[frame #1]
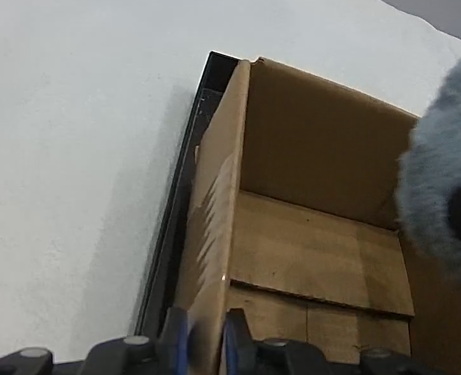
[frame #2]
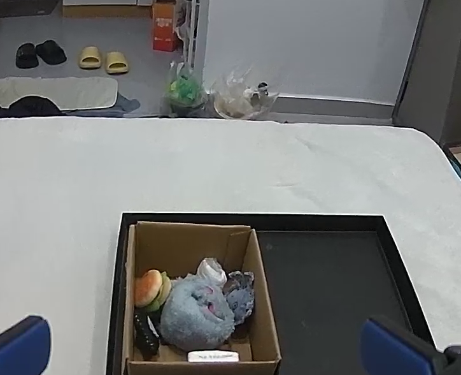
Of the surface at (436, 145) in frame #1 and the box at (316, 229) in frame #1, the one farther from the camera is the box at (316, 229) in frame #1.
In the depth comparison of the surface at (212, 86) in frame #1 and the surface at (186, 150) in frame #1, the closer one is the surface at (186, 150) in frame #1.
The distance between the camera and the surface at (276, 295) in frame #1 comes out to 25 centimetres.
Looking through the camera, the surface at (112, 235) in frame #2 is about 69 centimetres away.
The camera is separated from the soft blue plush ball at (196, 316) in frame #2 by 50 centimetres.
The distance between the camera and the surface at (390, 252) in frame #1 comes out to 29 centimetres.
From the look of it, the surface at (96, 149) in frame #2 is 87 centimetres from the camera.
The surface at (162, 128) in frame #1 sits 33 centimetres from the camera.
